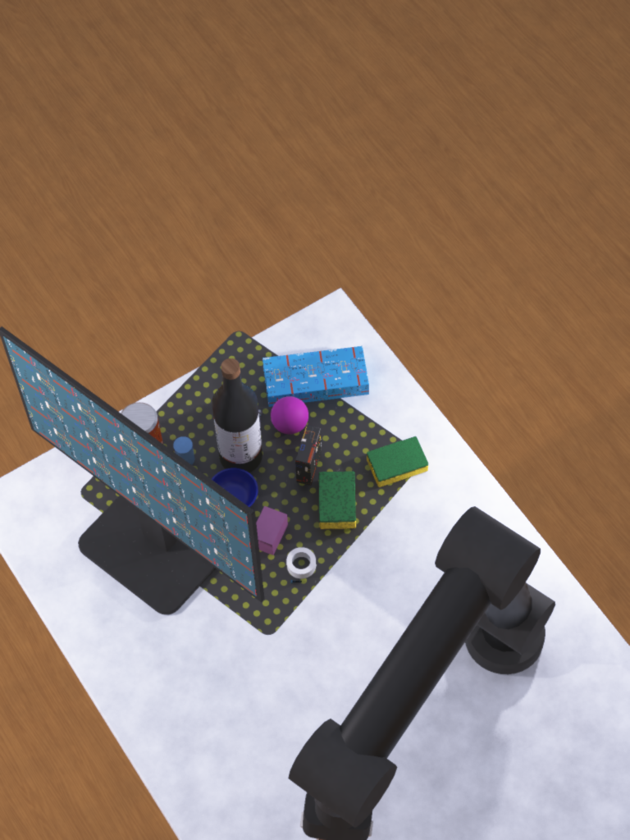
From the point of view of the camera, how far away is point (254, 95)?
4.571m

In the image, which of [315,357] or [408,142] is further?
[408,142]

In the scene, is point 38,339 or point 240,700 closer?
point 240,700

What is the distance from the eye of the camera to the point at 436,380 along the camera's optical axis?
411.6cm

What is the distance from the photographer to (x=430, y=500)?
2920 millimetres

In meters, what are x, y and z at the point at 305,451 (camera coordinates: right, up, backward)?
(-0.016, -0.054, -2.879)

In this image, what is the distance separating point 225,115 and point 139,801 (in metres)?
1.886

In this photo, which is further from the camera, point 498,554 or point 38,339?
point 38,339

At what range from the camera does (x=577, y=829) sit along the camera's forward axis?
2.632 metres

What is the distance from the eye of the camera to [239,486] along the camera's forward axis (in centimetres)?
293.6

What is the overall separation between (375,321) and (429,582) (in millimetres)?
1456

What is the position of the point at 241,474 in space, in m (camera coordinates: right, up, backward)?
(-0.128, -0.095, -2.930)

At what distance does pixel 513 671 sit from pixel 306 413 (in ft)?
1.901

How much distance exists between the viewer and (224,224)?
436.0 cm

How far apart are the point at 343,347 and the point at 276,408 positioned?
20.8cm

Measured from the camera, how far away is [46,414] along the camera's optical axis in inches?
107.26

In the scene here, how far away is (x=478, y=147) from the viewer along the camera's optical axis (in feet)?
14.663
